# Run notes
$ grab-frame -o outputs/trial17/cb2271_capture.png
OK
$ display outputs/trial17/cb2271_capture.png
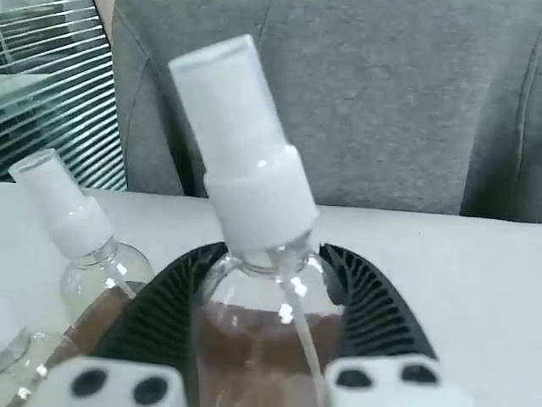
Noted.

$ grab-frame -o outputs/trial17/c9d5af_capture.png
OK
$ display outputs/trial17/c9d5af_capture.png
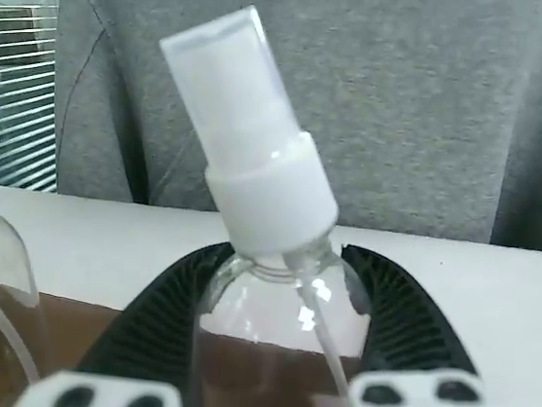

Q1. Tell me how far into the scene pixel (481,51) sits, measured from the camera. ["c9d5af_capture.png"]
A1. 26.9 centimetres.

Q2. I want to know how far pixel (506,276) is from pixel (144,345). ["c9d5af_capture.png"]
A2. 23.5 centimetres.

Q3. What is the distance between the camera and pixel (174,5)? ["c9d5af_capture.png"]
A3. 31.1 centimetres.

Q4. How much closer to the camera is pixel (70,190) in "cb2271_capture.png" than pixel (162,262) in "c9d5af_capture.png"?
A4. 12.4 centimetres.

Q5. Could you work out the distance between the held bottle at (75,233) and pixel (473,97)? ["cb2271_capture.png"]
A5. 31.1 centimetres.

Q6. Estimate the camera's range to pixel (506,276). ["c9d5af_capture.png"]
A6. 25.7 centimetres.

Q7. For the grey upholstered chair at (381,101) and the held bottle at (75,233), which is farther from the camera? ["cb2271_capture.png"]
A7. The grey upholstered chair.

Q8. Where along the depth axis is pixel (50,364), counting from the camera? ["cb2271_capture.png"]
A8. 13.1 centimetres.

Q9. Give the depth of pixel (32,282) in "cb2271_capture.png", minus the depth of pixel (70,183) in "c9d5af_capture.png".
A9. -7.8 centimetres.

